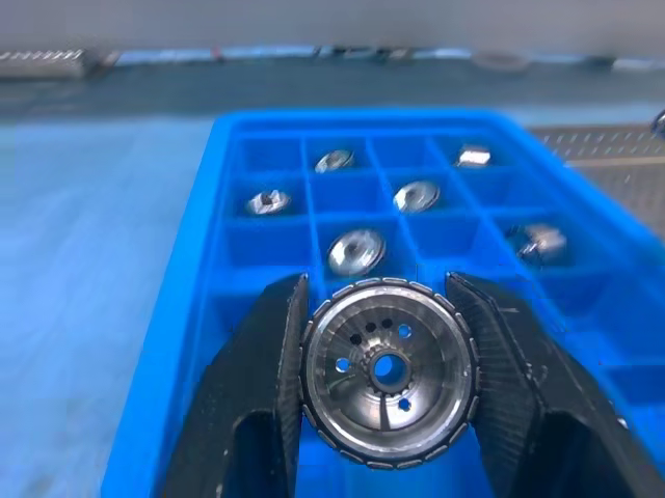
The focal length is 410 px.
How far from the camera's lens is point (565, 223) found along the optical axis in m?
0.253

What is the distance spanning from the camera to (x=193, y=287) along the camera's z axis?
0.168m

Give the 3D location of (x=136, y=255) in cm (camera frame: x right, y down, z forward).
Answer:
(-13.4, 0.3, 27.6)

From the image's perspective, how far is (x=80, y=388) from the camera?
0.194 m

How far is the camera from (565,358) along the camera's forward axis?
6.5cm

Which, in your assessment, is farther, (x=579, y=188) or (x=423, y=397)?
(x=579, y=188)

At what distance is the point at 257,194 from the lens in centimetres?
27.8

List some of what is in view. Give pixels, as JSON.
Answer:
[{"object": "roller", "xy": [387, 369]}]

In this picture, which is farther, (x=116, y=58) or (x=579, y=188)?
(x=116, y=58)

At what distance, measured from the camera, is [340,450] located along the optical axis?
78 mm

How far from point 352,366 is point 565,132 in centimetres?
39.4

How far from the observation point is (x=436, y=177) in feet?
0.989

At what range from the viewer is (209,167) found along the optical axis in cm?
25.5

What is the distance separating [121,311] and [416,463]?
21.1 cm

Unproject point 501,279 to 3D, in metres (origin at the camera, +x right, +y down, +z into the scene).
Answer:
(0.092, 0.015, 0.221)

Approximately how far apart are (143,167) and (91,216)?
8.5 centimetres

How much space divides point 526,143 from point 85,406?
32.7cm
